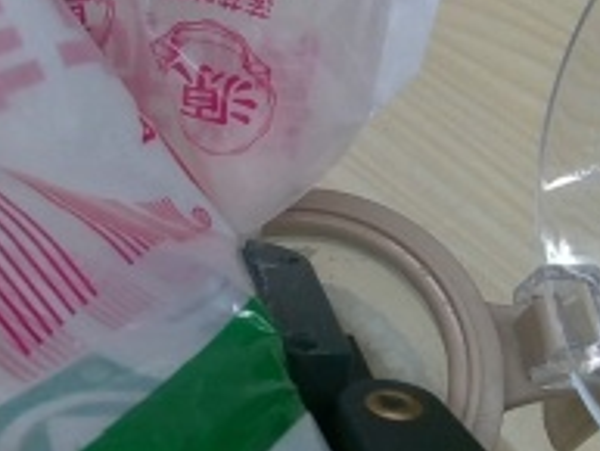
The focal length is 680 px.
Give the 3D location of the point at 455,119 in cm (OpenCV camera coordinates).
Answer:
(5.8, -4.0, 27.6)

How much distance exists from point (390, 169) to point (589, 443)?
0.112 metres

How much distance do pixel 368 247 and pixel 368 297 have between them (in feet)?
0.036

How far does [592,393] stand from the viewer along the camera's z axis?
124 millimetres

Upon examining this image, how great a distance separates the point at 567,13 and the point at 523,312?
0.670 feet

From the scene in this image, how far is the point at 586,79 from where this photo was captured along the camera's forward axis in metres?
0.122

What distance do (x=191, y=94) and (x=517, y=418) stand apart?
0.151 metres

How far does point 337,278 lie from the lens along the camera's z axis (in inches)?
5.75

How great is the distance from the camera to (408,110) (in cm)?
27.8

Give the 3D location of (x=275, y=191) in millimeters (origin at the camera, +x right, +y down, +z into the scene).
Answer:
(-5, -7, 138)

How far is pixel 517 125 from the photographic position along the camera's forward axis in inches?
10.75

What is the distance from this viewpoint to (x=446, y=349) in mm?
140

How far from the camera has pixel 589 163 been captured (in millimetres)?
126

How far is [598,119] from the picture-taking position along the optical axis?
12.4cm

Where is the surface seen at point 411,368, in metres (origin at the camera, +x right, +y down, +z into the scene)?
(0.022, 0.029, 0.140)

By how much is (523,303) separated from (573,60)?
4.4cm

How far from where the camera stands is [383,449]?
0.068 m
